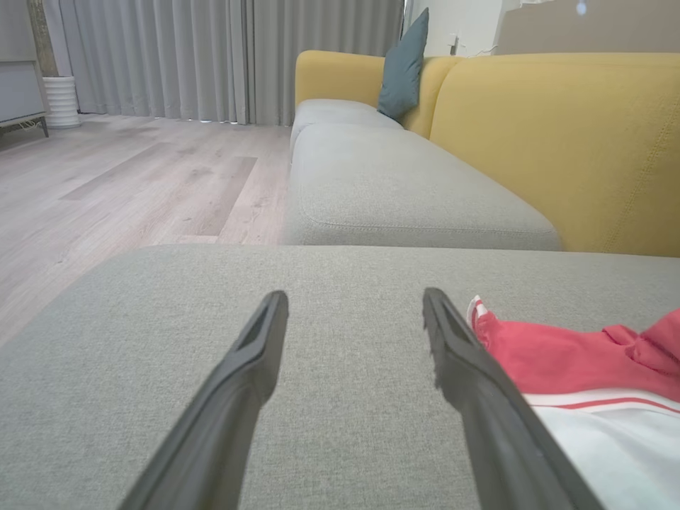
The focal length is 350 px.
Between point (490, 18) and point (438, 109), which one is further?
point (490, 18)

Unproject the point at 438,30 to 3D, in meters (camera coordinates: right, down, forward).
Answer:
(0.678, -1.543, 2.369)

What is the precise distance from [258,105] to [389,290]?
3592mm

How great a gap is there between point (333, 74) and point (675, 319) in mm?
2744

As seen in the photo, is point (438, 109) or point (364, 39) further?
point (364, 39)

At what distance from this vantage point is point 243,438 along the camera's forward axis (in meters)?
0.069

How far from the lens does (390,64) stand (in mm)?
1933

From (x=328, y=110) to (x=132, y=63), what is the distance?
2474mm

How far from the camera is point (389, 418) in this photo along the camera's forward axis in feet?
0.736

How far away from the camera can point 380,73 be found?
8.098 ft

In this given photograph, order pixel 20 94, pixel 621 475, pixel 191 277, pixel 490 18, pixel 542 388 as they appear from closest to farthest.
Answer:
pixel 621 475 < pixel 542 388 < pixel 191 277 < pixel 490 18 < pixel 20 94

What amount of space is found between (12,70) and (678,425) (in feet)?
10.497

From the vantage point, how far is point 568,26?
114.7 cm

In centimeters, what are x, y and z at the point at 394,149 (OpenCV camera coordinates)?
(16.9, -32.6, 108.0)

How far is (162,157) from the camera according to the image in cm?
217.4

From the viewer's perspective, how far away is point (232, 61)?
3.282 m

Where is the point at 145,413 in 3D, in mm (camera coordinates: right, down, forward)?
(-128, 104, 223)

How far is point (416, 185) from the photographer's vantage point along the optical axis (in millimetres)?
756

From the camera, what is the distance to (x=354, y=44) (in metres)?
3.332

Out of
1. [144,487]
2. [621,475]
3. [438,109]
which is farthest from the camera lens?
[438,109]

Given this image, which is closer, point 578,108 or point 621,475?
point 621,475

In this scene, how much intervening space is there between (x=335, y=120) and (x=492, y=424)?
1692mm

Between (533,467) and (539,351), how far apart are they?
22.7cm
